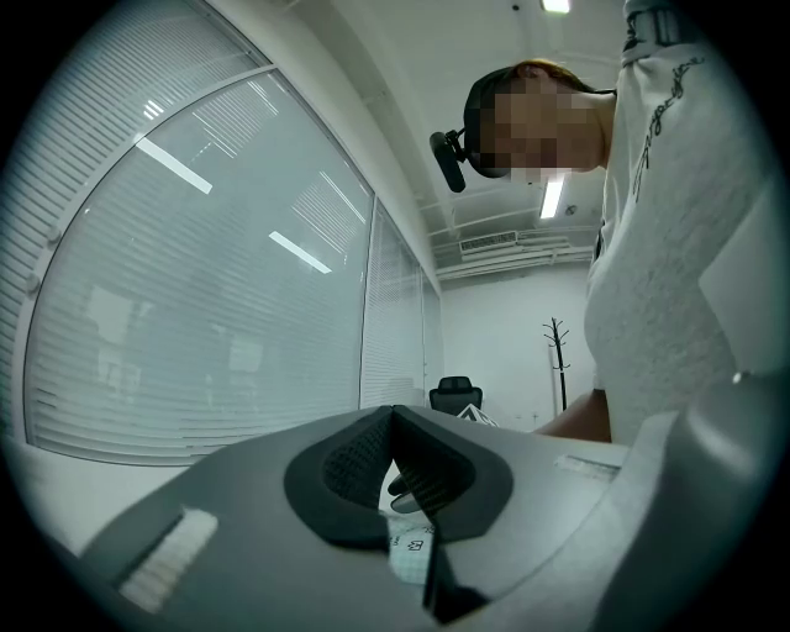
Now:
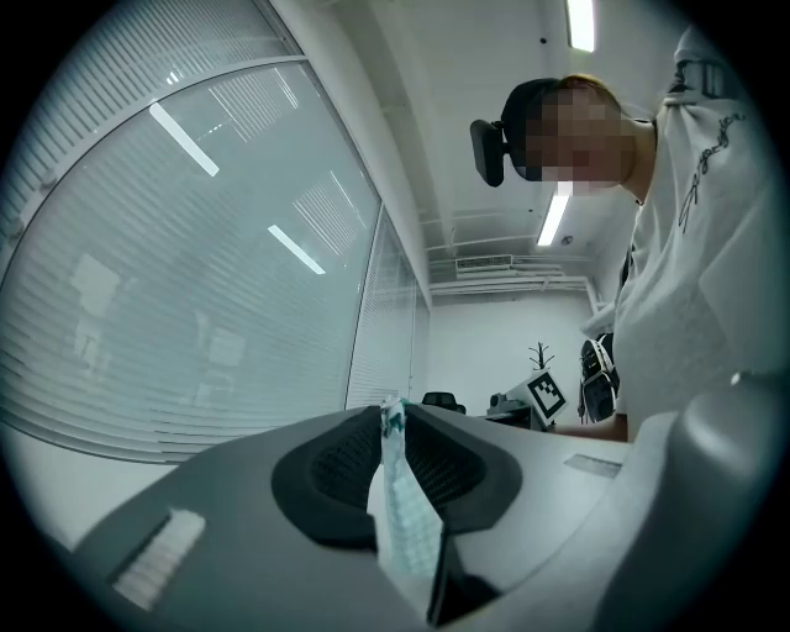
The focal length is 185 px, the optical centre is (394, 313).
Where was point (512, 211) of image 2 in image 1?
[511, 186]
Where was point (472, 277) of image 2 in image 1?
[478, 257]
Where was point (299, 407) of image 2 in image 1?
[314, 402]
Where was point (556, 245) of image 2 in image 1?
[560, 216]
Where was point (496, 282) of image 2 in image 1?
[503, 260]
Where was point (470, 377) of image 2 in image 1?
[487, 358]
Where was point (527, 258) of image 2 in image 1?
[532, 232]
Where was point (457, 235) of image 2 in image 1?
[457, 216]
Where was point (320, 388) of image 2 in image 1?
[333, 382]
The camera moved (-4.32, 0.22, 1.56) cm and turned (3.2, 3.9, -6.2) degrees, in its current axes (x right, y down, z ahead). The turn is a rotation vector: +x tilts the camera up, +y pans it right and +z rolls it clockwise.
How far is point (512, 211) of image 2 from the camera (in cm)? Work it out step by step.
Match in image 1: (511, 186)
Lens distortion: too large to triangulate
Depth by eye ≈ 210.5 cm
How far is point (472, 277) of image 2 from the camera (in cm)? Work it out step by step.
Match in image 1: (478, 257)
Lens distortion: small
Without the rotation = (478, 257) rotated by (-3.2, -3.9, 6.2) degrees = (467, 278)
Shift in x = 467 - 472 = -5 px, too small to triangulate
Depth by eye ≈ 273.3 cm
